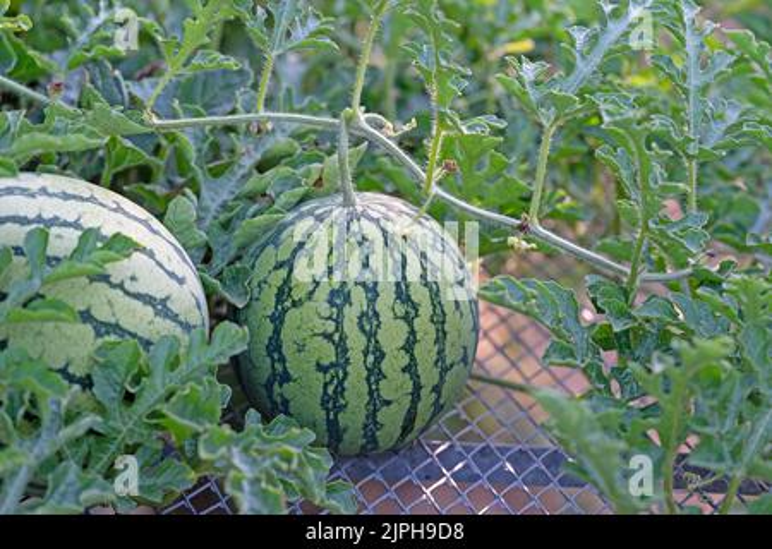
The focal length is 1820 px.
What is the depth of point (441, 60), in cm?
146.9
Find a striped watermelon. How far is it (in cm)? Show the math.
Location: (361, 321)
Endpoints: (354, 452), (364, 194)
Size in pixels = √((364 − 354)² + (452 − 194)²) = 258 px
Physical size ≈ 21.2 cm
Distance = focal length × physical size ÷ size in pixels = 1820 × 21.2 ÷ 258 = 149.6 cm
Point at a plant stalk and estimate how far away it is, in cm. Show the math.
Location: (345, 160)
Endpoints: (343, 110), (347, 206)
Size in pixels = √((347 − 343)² + (206 − 110)²) = 96 px
Physical size ≈ 8.0 cm
Distance = focal length × physical size ÷ size in pixels = 1820 × 8.0 ÷ 96 = 151.7 cm
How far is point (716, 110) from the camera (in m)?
1.557
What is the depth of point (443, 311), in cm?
150.3
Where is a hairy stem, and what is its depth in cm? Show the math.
Location: (541, 172)
Endpoints: (532, 222), (549, 124)
Size in pixels = √((549 − 532)² + (222 − 124)²) = 99 px
Physical size ≈ 8.2 cm
Distance = focal length × physical size ÷ size in pixels = 1820 × 8.2 ÷ 99 = 150.7 cm
